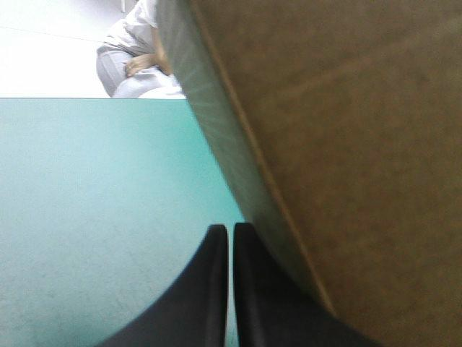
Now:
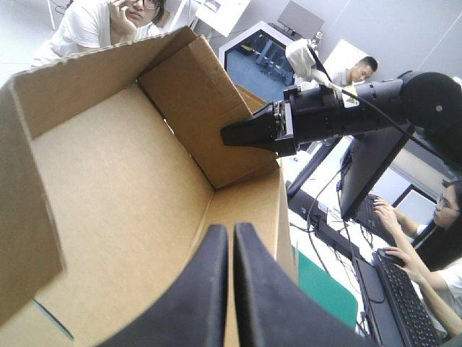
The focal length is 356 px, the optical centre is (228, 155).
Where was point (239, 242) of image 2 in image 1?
on the gripper
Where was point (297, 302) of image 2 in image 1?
on the gripper
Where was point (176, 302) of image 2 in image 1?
on the gripper
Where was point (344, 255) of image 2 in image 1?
hidden
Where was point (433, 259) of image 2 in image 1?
out of view
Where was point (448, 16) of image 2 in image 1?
out of view
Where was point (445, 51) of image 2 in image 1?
out of view
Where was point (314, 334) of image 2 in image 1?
on the gripper
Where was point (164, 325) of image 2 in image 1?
on the gripper
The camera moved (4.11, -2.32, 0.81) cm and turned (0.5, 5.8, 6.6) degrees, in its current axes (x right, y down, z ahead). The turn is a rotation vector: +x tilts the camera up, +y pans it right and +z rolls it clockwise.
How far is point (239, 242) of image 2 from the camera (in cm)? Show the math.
In image 1: it moves with the camera, so can't triangulate
Depth ≈ 10.0 cm
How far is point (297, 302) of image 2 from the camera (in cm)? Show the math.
In image 1: it moves with the camera, so can't triangulate
Depth ≈ 7.3 cm
